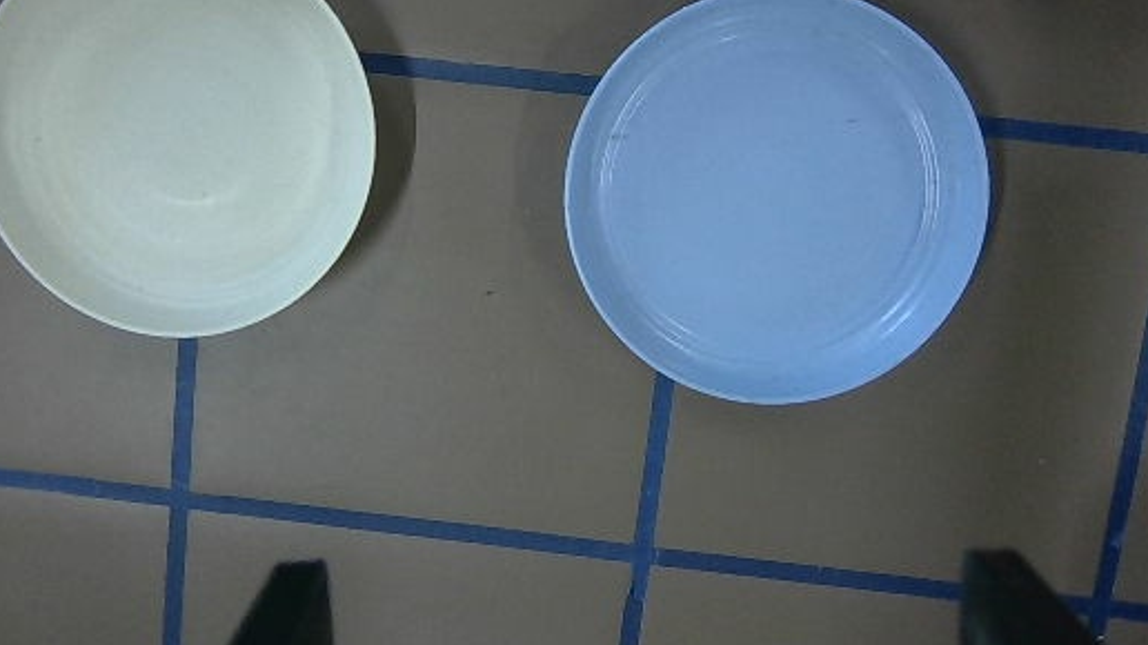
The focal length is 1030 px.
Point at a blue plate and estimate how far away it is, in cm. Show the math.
Location: (777, 183)
Edges: (566, 194), (986, 194)
Size in pixels = 986 − 566 = 420 px
Physical size ≈ 20.2 cm
Depth = focal length × physical size ÷ size in pixels = 1030 × 20.2 ÷ 420 = 49.5 cm
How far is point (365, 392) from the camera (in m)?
0.535
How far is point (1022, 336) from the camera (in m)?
0.518
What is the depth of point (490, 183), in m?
0.518
